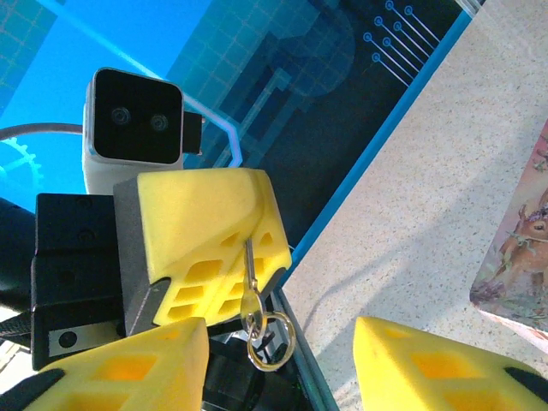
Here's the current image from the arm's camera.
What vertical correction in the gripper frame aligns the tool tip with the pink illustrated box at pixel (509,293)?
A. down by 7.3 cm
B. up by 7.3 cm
A

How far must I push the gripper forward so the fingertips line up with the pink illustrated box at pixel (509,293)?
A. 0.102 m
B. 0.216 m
A

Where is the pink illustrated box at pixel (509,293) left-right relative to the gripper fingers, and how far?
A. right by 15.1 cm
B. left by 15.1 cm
A

